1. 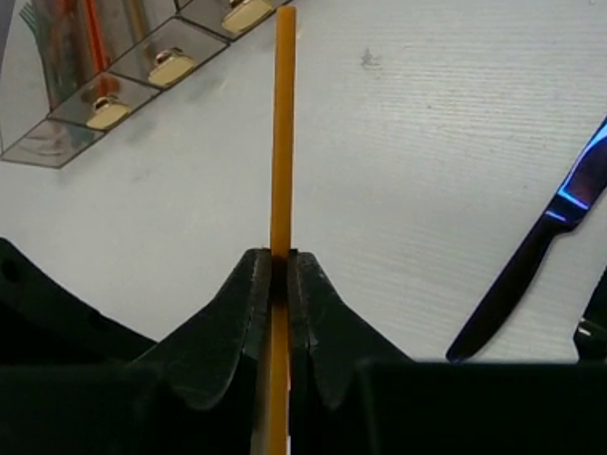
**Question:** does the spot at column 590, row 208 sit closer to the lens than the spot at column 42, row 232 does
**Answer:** yes

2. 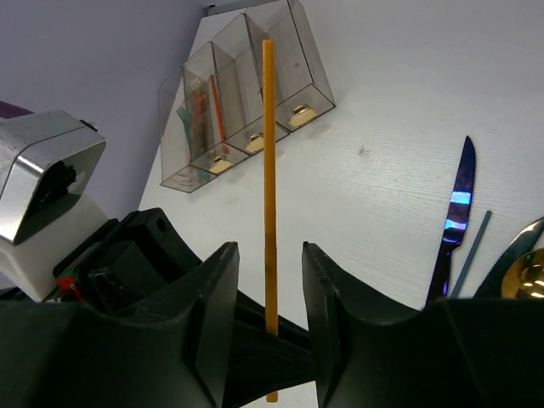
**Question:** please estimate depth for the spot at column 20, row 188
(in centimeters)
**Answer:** 12.4 cm

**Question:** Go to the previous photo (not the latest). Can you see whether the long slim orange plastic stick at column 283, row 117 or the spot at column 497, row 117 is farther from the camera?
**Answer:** the spot at column 497, row 117

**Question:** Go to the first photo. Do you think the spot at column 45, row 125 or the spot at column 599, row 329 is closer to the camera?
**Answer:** the spot at column 599, row 329

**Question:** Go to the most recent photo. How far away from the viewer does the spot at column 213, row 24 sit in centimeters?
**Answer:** 70.9 cm

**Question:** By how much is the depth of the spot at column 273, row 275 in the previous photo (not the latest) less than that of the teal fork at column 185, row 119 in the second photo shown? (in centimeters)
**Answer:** 52.3 cm

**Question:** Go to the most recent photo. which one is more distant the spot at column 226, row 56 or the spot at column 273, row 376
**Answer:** the spot at column 226, row 56

